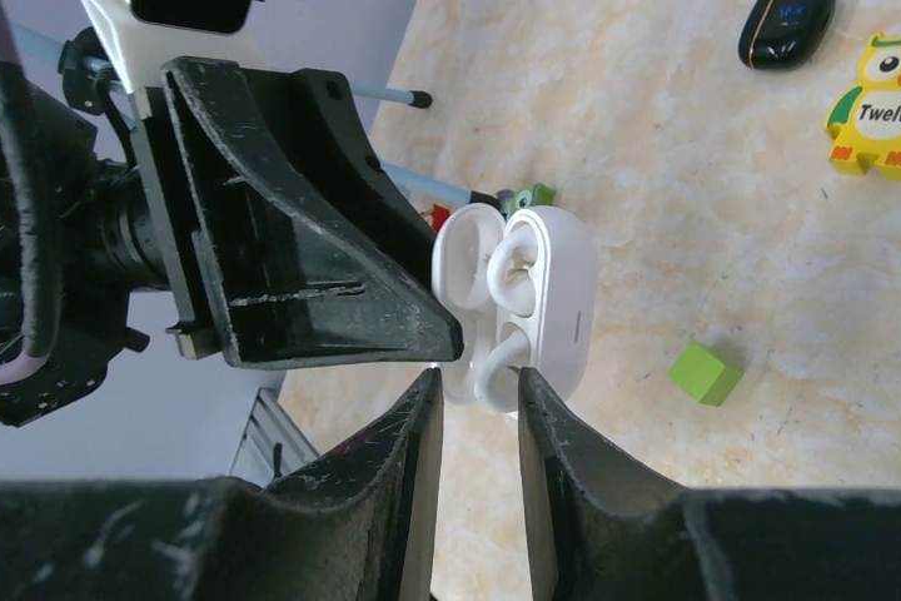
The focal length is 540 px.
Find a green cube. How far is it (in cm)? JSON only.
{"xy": [703, 374], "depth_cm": 29.1}
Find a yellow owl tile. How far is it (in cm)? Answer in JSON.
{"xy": [895, 118], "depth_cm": 25.9}
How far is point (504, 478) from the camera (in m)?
0.41
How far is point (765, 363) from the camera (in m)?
0.29
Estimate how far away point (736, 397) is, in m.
0.30
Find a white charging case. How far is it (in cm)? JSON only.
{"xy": [563, 272], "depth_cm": 15.3}
